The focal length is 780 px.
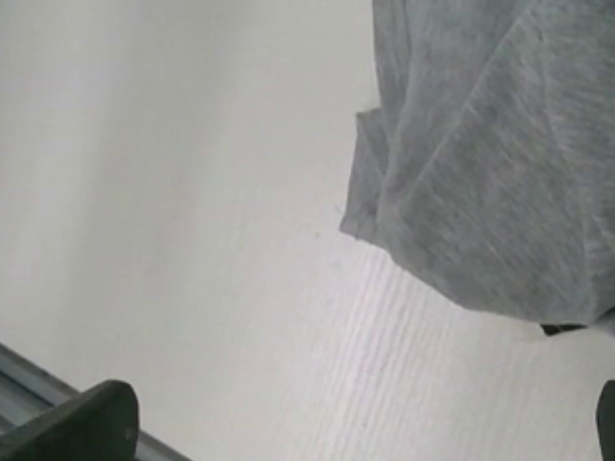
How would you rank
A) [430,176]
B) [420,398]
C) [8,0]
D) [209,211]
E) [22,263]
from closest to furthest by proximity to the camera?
[430,176], [420,398], [209,211], [22,263], [8,0]

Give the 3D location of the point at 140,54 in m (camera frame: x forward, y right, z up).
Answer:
(0.438, -0.089, 0.095)

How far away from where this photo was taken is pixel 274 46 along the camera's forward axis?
38.1cm

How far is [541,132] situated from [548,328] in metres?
0.08

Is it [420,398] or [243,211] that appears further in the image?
[243,211]

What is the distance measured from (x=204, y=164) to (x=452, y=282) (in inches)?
7.15

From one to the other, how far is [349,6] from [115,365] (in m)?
0.22

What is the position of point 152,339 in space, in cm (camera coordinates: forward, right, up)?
(40.8, -8.0, -5.7)

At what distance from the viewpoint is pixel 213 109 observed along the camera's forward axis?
40.1 cm

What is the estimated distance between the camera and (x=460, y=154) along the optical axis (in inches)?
9.92

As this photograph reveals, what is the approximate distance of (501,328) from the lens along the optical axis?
11.59 inches

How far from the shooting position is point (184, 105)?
1.356ft

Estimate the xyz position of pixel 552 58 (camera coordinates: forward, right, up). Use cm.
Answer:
(22.0, 7.1, 5.0)

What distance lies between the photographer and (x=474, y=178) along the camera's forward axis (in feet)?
0.82

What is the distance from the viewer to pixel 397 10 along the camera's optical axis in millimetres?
338

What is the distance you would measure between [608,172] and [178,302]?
245 millimetres

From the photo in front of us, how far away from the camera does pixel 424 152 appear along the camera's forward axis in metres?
0.28

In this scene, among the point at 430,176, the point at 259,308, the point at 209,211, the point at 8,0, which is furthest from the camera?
the point at 8,0

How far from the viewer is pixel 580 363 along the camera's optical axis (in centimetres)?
27.4

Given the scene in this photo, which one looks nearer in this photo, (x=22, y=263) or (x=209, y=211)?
(x=209, y=211)

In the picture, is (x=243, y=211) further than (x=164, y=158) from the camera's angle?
No

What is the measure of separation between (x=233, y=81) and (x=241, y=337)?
12.7 centimetres

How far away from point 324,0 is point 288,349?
0.532 feet
